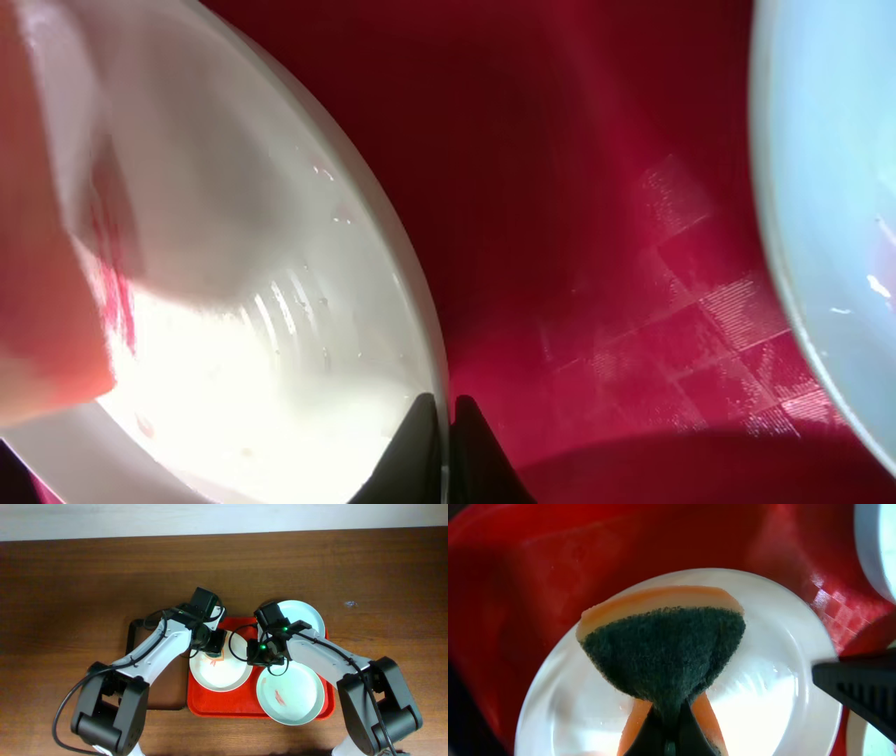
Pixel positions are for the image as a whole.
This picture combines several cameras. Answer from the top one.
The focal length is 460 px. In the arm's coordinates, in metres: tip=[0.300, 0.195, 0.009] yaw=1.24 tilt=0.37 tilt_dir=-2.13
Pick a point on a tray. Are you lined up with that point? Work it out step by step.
Tray: pixel (588, 210)
Where the gripper would land: (467, 373)
Error right in the image: about 0.023 m
Error up in the image: about 0.043 m
Image right, in the arm's axes = (cos(yaw), sin(yaw)) = (cos(1.24), sin(1.24)) = (0.325, 0.946)
Image up, in the arm's axes = (-sin(yaw), cos(yaw)) = (-0.946, 0.325)
Move = error right * image right + error up * image up = 0.023 * (0.325, 0.946) + 0.043 * (-0.946, 0.325) = (-0.033, 0.036) m
New position = tip + move = (0.300, 0.195) + (-0.033, 0.036) = (0.267, 0.231) m
Distance to move = sqrt((-0.033)^2 + 0.036^2) = 0.049 m
Lined up (within 0.02 m)? 0.049 >= 0.02, so no
